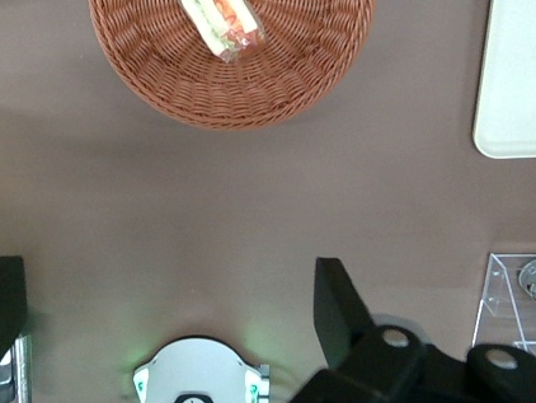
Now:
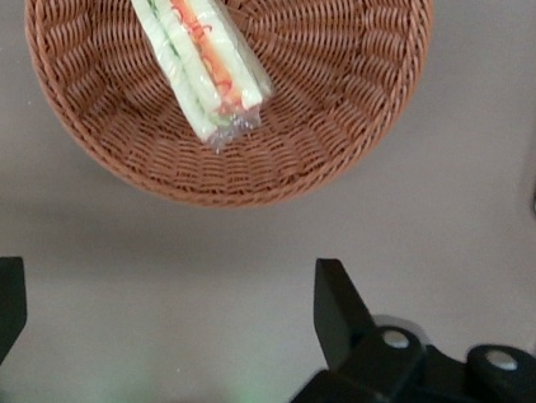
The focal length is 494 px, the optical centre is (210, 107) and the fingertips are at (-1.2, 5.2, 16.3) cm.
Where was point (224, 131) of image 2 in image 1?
[231, 50]
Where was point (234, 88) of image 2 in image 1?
[238, 19]
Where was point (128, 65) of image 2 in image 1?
[159, 23]
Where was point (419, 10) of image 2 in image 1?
out of view
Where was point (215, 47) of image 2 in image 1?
out of view
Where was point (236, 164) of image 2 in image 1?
[239, 99]
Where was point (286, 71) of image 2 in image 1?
[275, 26]
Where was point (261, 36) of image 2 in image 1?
out of view
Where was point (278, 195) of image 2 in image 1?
[271, 118]
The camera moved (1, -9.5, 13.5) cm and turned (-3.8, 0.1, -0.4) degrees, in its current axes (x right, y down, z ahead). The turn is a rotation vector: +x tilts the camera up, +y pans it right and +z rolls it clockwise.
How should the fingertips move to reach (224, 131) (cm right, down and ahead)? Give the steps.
Match in image 1: (231, 50)
Lens distortion: small
Corrected for the turn = (231, 50) rotated by (3.8, -0.1, 0.4) degrees = (231, 17)
Disparity in y = 17 - 131 = -114 px
Pixels from centre = 17 - 107 = -90 px
Depth = (focal length · move down - pixels from centre · move ahead) / disparity = (494 · (-9.5) - (-90) · 13.5) / (-114) = (-4693 - (-1215)) / (-114) = -3478 / (-114) = 30.5 cm
Right of the camera = (x - centre x) · depth / focal length = (224 - 210) · 30.5 / 494 = 0.9 cm
Down from the camera = (y - centre y) · depth / focal length = (131 - 107) · 30.5 / 494 = 1.5 cm
Offset = (right, down, depth) - fingertips = (0.9, 1.5, 30.5) - (-1.2, 5.2, 16.3) = (2.1, -3.7, 14.2) cm
Between the fingers? no
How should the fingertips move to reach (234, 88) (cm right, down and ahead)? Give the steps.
Match in image 1: (238, 19)
Lens distortion: small
Corrected for the turn = (238, 19) rotated by (3.8, -0.1, 0.4) degrees = (238, -15)
Disparity in y = -15 - 88 = -103 px
Pixels from centre = -15 - 107 = -122 px
Depth = (focal length · move down - pixels from centre · move ahead) / disparity = (494 · (-9.5) - (-122) · 13.5) / (-103) = (-4693 - (-1647)) / (-103) = -3046 / (-103) = 29.6 cm
Right of the camera = (x - centre x) · depth / focal length = (234 - 210) · 29.6 / 494 = 1.4 cm
Down from the camera = (y - centre y) · depth / focal length = (88 - 107) · 29.6 / 494 = -1.1 cm
Offset = (right, down, depth) - fingertips = (1.4, -1.1, 29.6) - (-1.2, 5.2, 16.3) = (2.6, -6.3, 13.3) cm
Between the fingers? no
